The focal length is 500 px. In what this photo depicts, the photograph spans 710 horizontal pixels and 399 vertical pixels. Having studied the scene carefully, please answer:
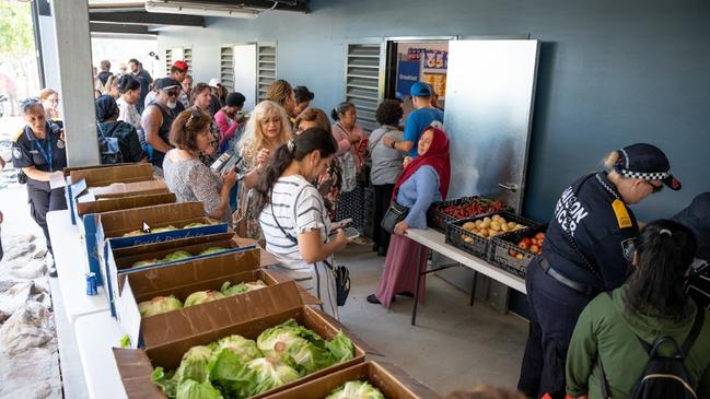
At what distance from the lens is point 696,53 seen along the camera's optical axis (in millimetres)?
2930

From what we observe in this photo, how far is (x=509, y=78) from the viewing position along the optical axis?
399cm

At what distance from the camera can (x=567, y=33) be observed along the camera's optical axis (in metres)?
3.60

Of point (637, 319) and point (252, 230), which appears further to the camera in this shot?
point (252, 230)

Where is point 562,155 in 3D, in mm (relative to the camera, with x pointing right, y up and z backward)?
(1558, 328, -3756)

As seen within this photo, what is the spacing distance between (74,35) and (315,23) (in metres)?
3.90

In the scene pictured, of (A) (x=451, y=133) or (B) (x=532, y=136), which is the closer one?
(B) (x=532, y=136)

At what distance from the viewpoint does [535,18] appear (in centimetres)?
383

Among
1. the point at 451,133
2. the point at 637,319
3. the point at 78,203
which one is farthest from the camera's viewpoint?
the point at 451,133

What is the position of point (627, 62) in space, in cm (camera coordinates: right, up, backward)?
(178, 89, -327)

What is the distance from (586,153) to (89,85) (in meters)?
3.62

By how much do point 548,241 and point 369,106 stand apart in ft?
12.7

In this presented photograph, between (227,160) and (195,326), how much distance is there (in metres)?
2.04

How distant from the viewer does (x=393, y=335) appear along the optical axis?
399cm

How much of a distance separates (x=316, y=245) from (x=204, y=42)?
9.92 meters

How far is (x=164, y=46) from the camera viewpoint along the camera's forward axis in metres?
13.8

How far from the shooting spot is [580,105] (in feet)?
11.7

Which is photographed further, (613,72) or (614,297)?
(613,72)

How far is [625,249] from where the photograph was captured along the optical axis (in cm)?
219

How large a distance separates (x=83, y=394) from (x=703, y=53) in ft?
13.7

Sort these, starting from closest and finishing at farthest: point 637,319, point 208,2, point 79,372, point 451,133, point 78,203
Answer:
point 637,319
point 78,203
point 79,372
point 451,133
point 208,2

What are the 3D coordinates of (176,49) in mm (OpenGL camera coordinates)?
(-4573, 3844, -12852)

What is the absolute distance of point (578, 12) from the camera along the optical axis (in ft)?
11.5
